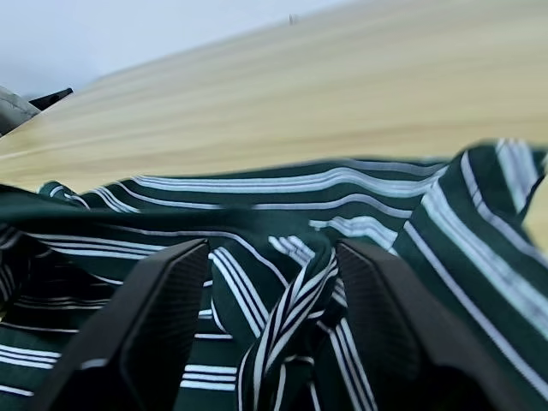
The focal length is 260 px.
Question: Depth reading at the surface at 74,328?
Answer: 6.4 in

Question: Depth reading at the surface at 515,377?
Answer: 3.5 in

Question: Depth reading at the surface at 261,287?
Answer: 4.8 in

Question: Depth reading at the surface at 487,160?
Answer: 4.7 in

